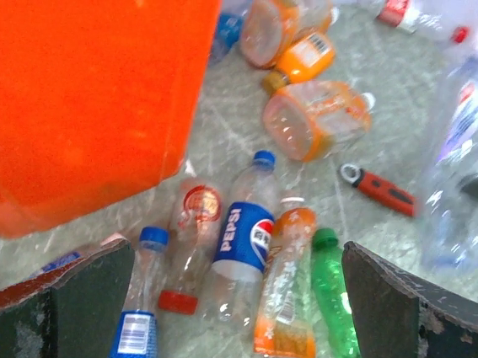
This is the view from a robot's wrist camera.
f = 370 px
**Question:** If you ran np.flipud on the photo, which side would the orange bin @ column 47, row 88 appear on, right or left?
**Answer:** left

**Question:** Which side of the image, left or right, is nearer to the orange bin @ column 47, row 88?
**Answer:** left

